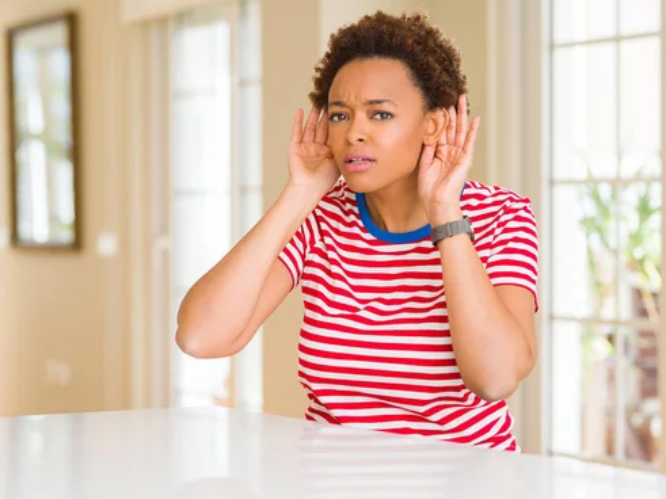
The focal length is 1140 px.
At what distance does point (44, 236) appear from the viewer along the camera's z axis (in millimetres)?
5940

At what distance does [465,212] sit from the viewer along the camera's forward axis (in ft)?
5.88

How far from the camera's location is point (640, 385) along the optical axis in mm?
3333

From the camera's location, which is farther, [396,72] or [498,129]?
[498,129]

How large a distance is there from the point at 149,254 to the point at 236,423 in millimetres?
3827

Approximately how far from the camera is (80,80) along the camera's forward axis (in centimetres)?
562

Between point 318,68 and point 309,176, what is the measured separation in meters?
0.19

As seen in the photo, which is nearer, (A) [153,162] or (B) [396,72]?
(B) [396,72]

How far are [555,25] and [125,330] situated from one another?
8.81 ft

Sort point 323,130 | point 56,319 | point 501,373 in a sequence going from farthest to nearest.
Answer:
point 56,319
point 323,130
point 501,373

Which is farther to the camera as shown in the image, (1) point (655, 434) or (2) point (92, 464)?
(1) point (655, 434)

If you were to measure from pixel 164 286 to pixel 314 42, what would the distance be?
1825 mm

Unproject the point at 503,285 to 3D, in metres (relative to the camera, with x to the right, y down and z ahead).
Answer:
(0.26, 0.05, 1.72)

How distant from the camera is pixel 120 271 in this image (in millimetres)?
5391

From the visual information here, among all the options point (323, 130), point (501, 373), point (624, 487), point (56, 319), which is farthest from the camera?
point (56, 319)

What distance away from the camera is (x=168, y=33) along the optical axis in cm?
512

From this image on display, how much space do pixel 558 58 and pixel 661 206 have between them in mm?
619

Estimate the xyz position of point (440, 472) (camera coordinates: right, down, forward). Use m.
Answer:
(0.11, 0.23, 1.18)

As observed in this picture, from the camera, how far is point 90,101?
18.3 feet

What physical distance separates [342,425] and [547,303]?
6.71 ft

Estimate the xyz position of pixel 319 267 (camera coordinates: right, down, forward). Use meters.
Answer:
(-0.02, 0.03, 1.81)

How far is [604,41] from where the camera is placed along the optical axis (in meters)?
3.41

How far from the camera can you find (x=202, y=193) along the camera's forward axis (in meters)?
5.01
